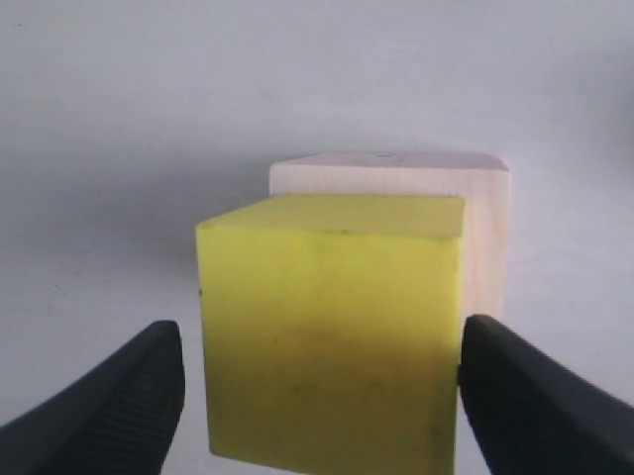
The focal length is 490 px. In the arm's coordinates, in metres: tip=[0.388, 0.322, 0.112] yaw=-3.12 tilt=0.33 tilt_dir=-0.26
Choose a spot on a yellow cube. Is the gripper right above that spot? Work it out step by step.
Yellow cube: at (331, 335)
Spot straight below the gripper: (321, 356)
Offset right in the image ~ 0.005 m
Offset up in the image ~ 0.011 m
Image right, in the arm's axes = (cos(yaw), sin(yaw)) = (cos(-3.12), sin(-3.12)) = (-1.000, -0.022)
Image up, in the arm's axes = (-sin(yaw), cos(yaw)) = (0.022, -1.000)
Move = offset right * image right + offset up * image up = 0.005 * (-1.000, -0.022) + 0.011 * (0.022, -1.000) = (-0.005, -0.011) m
New position = tip + move = (0.388, 0.322) + (-0.005, -0.011) = (0.383, 0.311) m
Length of the move = sqrt((-0.005)**2 + (-0.011)**2) = 0.012 m
Lined up (within 0.02 m)? 0.012 < 0.02, so yes
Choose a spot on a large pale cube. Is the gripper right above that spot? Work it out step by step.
Large pale cube: at (425, 192)
Spot straight below the gripper: (321, 356)
Offset right in the image ~ 0.018 m
Offset up in the image ~ 0.033 m
Image right, in the arm's axes = (cos(yaw), sin(yaw)) = (cos(-3.12), sin(-3.12)) = (-1.000, -0.022)
Image up, in the arm's axes = (-sin(yaw), cos(yaw)) = (0.022, -1.000)
Move = offset right * image right + offset up * image up = 0.018 * (-1.000, -0.022) + 0.033 * (0.022, -1.000) = (-0.017, -0.033) m
New position = tip + move = (0.388, 0.322) + (-0.017, -0.033) = (0.371, 0.289) m
Length of the move = sqrt((-0.017)**2 + (-0.033)**2) = 0.037 m
Lined up (within 0.02 m)? 0.037 >= 0.02, so no
